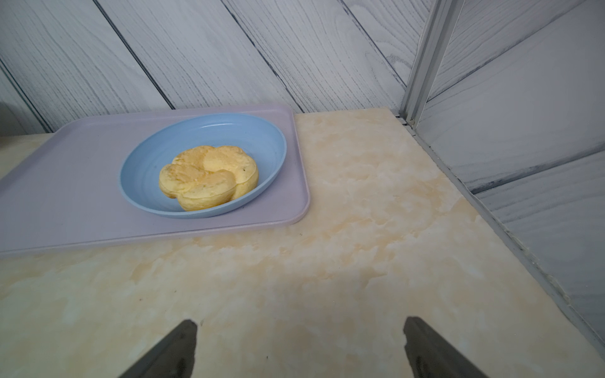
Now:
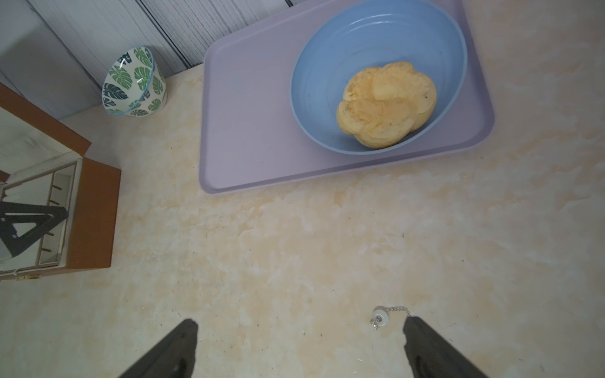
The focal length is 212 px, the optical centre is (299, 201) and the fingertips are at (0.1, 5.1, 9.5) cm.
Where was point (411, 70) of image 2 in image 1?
[239, 151]
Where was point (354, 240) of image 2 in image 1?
[133, 333]
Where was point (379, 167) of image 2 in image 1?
[200, 237]
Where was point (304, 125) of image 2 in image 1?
[125, 188]
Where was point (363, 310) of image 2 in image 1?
out of view
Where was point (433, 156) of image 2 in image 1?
[254, 226]
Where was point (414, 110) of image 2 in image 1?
[233, 180]
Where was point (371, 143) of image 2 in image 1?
[184, 204]
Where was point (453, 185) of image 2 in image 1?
[272, 259]
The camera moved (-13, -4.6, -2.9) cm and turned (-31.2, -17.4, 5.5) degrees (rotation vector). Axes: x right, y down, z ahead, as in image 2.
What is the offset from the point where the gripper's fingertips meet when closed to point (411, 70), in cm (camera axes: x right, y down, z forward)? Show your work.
Match in image 1: (239, 151)
Lens distortion: small
Without the rotation = (239, 151) rotated by (31.2, 17.4, -5.5) degrees = (285, 6)
Shift in x = 285 − 411 = -126 px
Pixels from centre = 285 − 299 = -14 px
Depth = (focal length × move right − pixels from centre × move ahead) / shift = (212 × (-13) − (-14) × (-2.9)) / (-126) = (-2756 − 40.6) / (-126) = -2796.6 / (-126) = 22.2 cm
Right of the camera ≈ 11.8 cm
Down from the camera ≈ -12.8 cm
Offset = (right, down, depth) − fingertips = (11.8, -12.8, 22.2) − (0.1, 5.1, 9.5) = (11.7, -17.9, 12.7) cm
Between the fingers? no
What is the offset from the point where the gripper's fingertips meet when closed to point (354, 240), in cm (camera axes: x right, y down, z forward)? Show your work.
Match in image 1: (133, 333)
Lens distortion: small
Without the rotation = (133, 333) rotated by (31.2, 17.4, -5.5) degrees = (240, 203)
Shift in x = 240 − 354 = -114 px
Pixels from centre = 240 − 299 = -59 px
Depth = (focal length × move right − pixels from centre × move ahead) / shift = (212 × (-13) − (-59) × (-2.9)) / (-114) = (-2756 − 171.1) / (-114) = -2927.1 / (-114) = 25.7 cm
Right of the camera ≈ 6.8 cm
Down from the camera ≈ 4.4 cm
Offset = (right, down, depth) − fingertips = (6.8, 4.4, 25.7) − (0.1, 5.1, 9.5) = (6.7, -0.7, 16.2) cm
Between the fingers? no
